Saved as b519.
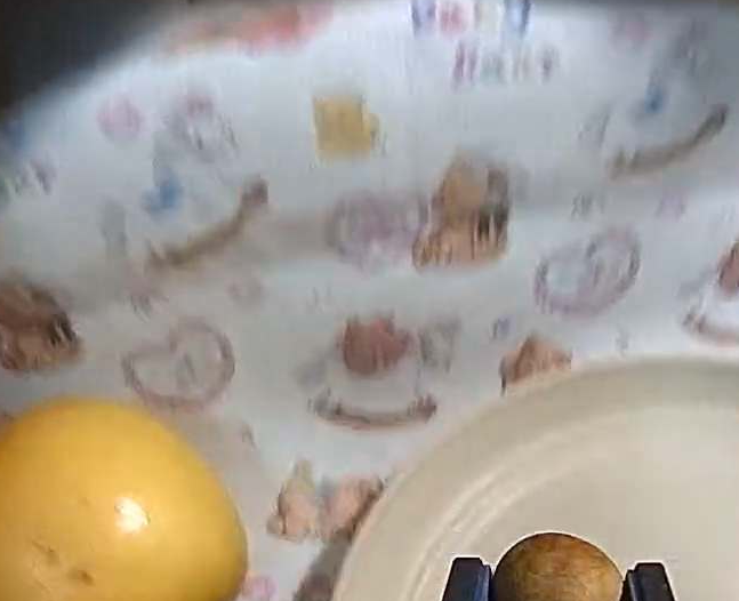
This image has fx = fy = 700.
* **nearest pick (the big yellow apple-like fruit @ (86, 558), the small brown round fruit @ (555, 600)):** The small brown round fruit.
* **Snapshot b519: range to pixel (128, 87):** 17 centimetres.
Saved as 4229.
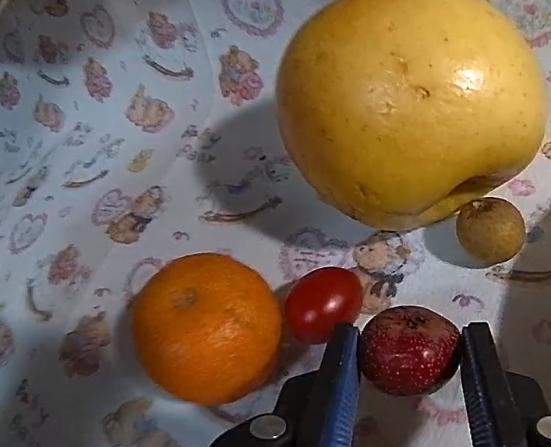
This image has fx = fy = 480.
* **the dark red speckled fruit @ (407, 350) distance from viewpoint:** 11 centimetres.
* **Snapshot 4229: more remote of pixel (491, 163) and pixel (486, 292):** Pixel (486, 292).
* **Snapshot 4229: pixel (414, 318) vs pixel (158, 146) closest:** Pixel (414, 318).
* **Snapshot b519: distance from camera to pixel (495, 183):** 19 centimetres.
